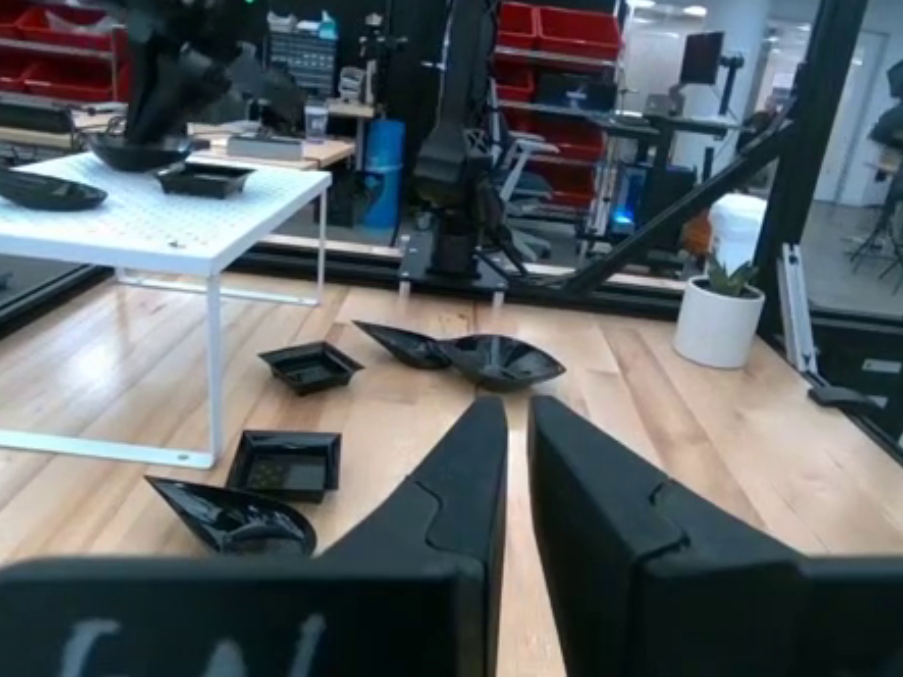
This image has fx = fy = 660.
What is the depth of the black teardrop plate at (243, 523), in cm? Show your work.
Physical size ≈ 7.0 cm
Edges: (177, 513), (315, 536)
Size in pixels = √((315 - 177)² + (536 - 513)²) = 140 px
Depth = focal length · physical size / size in pixels = 660 · 7.0 / 140 = 33.0 cm
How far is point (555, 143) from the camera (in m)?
3.397
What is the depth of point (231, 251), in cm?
37.7
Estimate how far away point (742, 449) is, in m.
0.505
